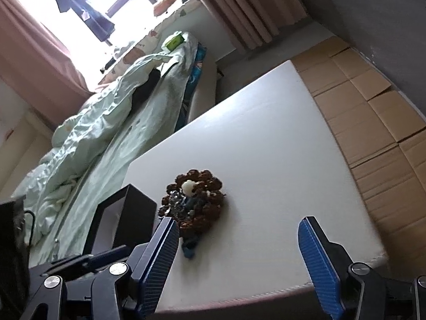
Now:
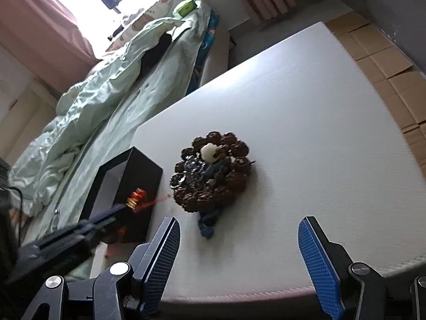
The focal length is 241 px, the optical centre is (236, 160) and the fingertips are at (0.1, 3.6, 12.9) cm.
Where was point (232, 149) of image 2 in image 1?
[207, 184]
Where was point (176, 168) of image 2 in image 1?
[163, 201]
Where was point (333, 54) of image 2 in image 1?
[299, 92]
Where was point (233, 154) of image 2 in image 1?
[209, 189]
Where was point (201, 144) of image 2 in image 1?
[182, 181]
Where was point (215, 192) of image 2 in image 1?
[194, 221]
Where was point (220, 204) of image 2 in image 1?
[198, 231]
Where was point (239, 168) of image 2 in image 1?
[213, 200]
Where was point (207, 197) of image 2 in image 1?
[188, 225]
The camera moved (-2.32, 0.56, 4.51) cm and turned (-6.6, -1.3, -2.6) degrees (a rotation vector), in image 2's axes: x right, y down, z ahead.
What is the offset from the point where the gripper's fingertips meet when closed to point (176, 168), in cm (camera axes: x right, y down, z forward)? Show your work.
In image 1: (163, 201)
Lens distortion: small
Corrected for the turn = (163, 201) rotated by (6.6, 1.3, 2.6) degrees = (169, 170)
Parallax in x = 169 - 176 = -7 px, too small to triangulate
Estimated depth: about 25.9 cm
Right of the camera = (x - centre x) * depth / focal length = (176 - 236) * 25.9 / 241 = -6.4 cm
Down from the camera = (y - centre y) * depth / focal length = (168 - 160) * 25.9 / 241 = 0.9 cm
Offset = (right, down, depth) - fingertips = (-6.4, 0.9, 25.9) - (0.1, 3.6, 12.9) = (-6.5, -2.7, 13.0) cm
Between the fingers? no
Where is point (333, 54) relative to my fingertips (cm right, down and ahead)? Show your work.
In image 1: (299, 92)
Lens distortion: too large to triangulate
Estimated depth: about 25.9 cm
Right of the camera: about 12.0 cm
Down from the camera: about -13.0 cm
Offset = (right, down, depth) - fingertips = (12.0, -13.0, 25.9) - (0.1, 3.6, 12.9) = (11.9, -16.6, 13.0) cm
Between the fingers? no
